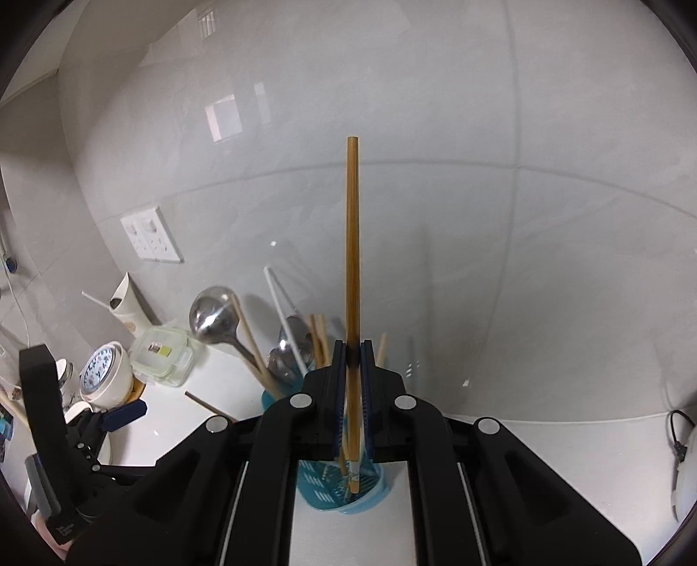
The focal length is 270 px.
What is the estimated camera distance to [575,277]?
15.3cm

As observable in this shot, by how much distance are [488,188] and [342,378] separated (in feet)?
0.453

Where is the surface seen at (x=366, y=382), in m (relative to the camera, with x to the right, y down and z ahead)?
(0.004, 0.036, 0.093)

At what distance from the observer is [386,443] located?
0.067 m

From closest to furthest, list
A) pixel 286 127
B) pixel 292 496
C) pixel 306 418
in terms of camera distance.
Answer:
1. pixel 292 496
2. pixel 306 418
3. pixel 286 127

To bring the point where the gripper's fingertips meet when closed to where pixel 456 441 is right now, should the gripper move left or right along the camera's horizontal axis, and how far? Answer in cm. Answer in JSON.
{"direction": "right", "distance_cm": 3.0}

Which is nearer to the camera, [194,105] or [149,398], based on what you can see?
[194,105]

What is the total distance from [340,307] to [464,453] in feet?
0.687

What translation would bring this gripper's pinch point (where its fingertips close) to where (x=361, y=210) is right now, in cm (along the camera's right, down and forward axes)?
(0.3, -8.9, 6.0)

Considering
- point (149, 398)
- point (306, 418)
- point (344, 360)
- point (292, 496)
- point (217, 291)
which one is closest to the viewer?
point (292, 496)

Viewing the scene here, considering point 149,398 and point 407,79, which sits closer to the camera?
point 407,79

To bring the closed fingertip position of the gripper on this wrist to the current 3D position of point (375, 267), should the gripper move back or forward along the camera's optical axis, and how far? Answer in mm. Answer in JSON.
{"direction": "forward", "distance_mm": 90}

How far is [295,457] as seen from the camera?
61mm

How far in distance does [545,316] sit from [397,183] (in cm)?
16.4

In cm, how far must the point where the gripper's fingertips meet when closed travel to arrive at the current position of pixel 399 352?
16.5

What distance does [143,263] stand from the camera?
0.407 m

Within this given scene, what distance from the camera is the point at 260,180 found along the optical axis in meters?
0.200

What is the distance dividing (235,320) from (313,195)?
0.484 ft

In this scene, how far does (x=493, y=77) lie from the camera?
0.100 m

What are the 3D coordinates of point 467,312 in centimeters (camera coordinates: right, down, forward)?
(9.6, 2.4, 21.4)

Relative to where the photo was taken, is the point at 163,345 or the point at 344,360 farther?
the point at 163,345

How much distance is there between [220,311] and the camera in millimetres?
247

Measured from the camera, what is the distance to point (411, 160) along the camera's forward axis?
5.99 inches

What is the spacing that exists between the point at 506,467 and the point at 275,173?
0.724 feet

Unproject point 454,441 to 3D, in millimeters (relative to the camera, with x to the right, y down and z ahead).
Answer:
(30, 48, 67)

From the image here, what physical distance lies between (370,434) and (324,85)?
184 millimetres

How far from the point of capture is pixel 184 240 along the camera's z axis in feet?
0.973
